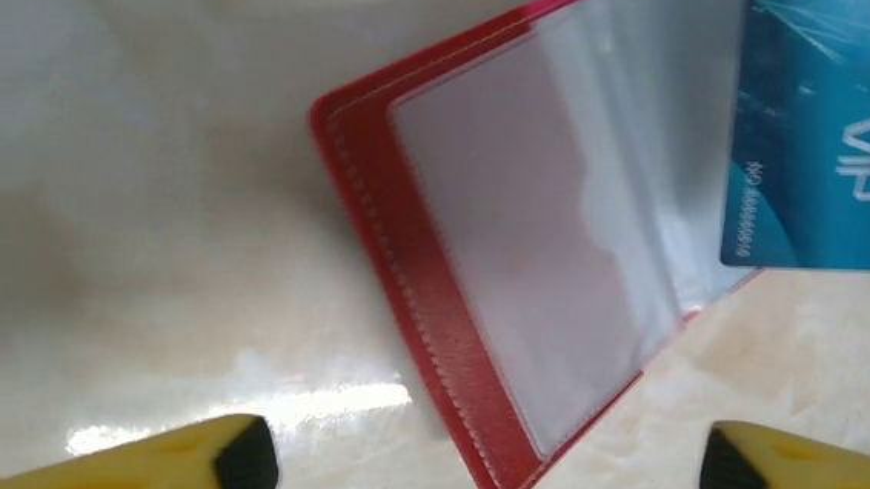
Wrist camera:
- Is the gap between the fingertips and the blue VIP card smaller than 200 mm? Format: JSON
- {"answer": true}
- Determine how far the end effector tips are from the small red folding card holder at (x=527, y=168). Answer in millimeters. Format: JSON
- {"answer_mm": 63}
